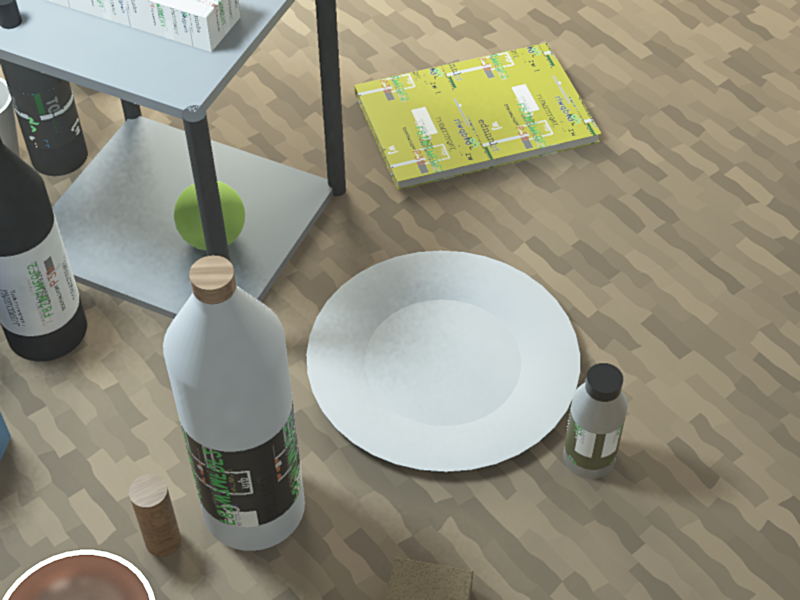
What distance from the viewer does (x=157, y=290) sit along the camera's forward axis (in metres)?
1.269

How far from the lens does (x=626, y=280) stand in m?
1.288

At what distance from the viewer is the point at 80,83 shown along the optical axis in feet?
3.445

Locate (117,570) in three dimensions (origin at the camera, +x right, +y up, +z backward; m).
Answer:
(-0.228, -0.219, -1.063)

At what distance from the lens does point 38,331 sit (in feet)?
3.920

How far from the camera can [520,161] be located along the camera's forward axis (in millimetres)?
1391

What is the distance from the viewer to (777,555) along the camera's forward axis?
1.100m

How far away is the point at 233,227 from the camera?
126.8 cm

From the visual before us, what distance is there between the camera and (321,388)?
1192 mm

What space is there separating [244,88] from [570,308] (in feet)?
1.513

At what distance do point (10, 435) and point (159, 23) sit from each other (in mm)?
394

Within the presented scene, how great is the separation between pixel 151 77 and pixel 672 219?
0.567 meters

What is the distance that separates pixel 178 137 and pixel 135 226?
13.1cm

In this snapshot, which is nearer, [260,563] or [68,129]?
[260,563]

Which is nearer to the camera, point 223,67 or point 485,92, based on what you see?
point 223,67

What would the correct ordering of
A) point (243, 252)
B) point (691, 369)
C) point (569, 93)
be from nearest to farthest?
1. point (691, 369)
2. point (243, 252)
3. point (569, 93)

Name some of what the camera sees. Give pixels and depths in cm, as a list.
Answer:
- bottle [236,409]: 94.3 cm

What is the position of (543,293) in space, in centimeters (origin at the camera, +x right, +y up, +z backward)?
(13.7, 0.6, -126.0)
